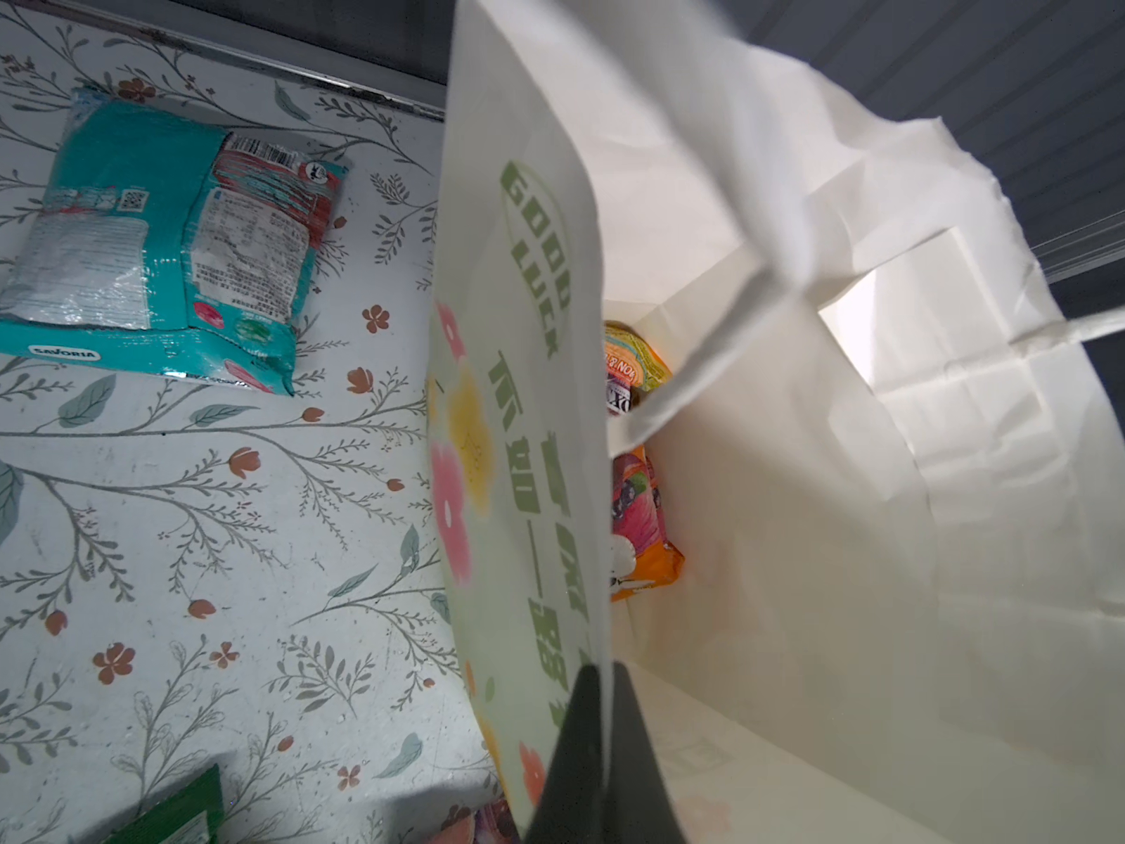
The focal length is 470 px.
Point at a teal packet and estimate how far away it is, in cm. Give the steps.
Position in the image: (166, 261)
Edges: (122, 369), (183, 118)
Apparent span = √((183 − 122)² + (369 − 118)²) = 258 px
Physical span ≈ 13.3 cm
Distance = focal length × physical span ÷ apparent span = 470 × 13.3 ÷ 258 = 24.2 cm
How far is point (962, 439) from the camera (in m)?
0.158
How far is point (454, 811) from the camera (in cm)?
28.3
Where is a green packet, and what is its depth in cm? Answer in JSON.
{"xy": [185, 819], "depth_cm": 22.5}
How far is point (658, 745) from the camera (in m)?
0.208
